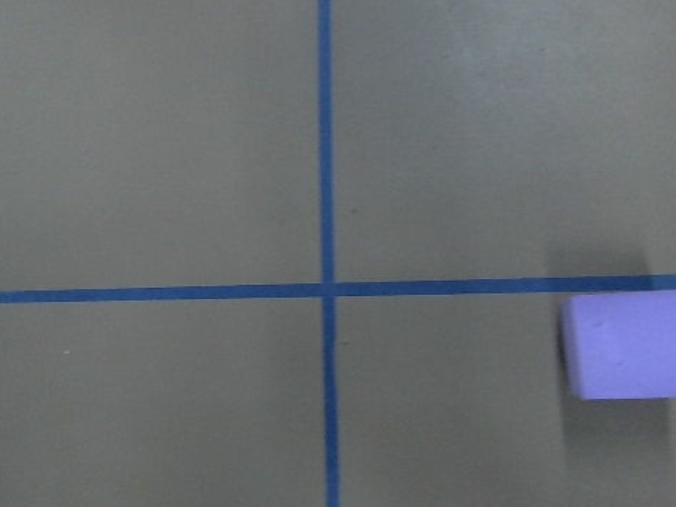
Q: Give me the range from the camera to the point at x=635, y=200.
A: Around 44.1 centimetres.
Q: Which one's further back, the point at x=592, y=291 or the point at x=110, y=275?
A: The point at x=110, y=275.
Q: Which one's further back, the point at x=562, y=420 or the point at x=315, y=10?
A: The point at x=315, y=10.
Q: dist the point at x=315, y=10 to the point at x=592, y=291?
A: Around 28.9 centimetres.
